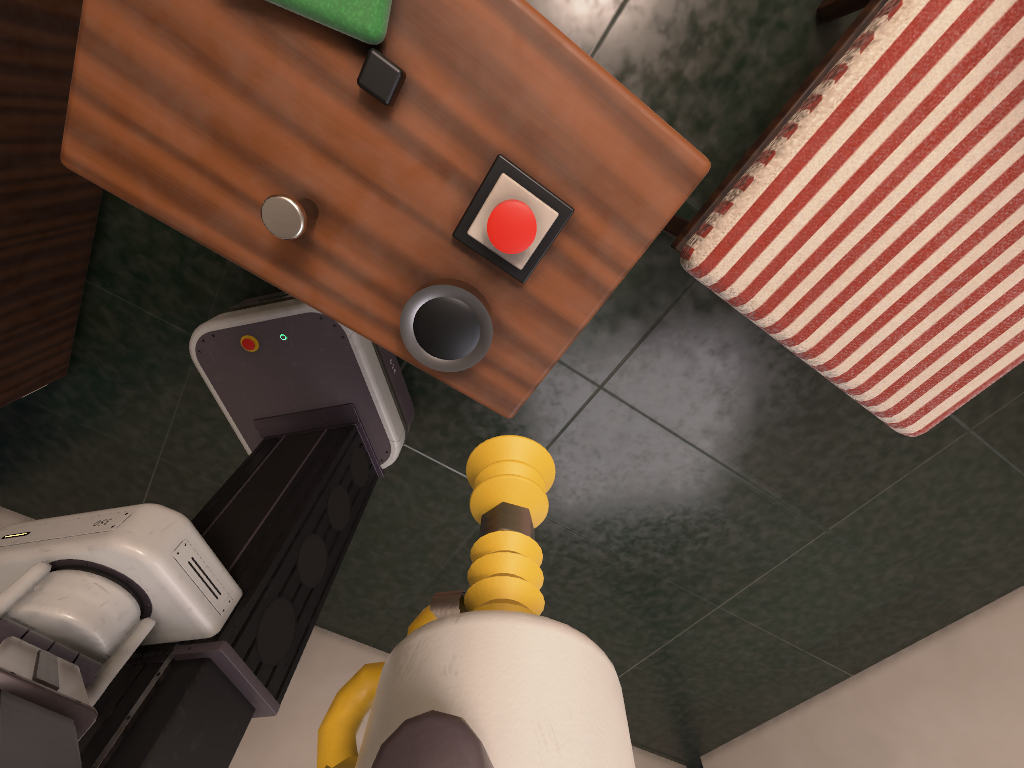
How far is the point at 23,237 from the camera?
1.09 metres

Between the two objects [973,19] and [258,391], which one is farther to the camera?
[258,391]

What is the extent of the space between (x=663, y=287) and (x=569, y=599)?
1.49m

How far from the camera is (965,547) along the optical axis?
1.84 m

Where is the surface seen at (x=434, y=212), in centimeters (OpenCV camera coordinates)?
(-8.8, -19.4, 49.5)

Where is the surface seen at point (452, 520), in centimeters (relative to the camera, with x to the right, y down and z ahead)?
(-24.7, 56.6, 181.5)

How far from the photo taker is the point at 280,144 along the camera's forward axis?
46.6 centimetres

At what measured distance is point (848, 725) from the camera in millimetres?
2206

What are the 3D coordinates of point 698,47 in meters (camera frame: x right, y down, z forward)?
(0.451, -0.814, 1.059)

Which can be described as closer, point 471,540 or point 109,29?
point 109,29

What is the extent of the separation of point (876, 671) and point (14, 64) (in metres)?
3.77

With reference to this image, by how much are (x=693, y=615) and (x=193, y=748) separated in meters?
2.03

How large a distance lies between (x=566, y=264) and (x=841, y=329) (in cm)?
69.6

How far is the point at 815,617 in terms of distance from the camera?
2.07 metres

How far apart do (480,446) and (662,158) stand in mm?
464

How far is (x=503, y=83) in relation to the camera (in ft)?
1.43

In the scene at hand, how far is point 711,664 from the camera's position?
7.434ft

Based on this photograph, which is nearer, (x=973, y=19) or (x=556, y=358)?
(x=556, y=358)

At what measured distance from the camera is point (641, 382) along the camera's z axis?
58.84 inches

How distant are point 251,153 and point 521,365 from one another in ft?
1.26

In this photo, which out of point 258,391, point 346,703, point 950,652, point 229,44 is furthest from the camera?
point 950,652

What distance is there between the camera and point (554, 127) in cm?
45.4

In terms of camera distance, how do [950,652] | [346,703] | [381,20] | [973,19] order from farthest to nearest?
1. [950,652]
2. [973,19]
3. [381,20]
4. [346,703]
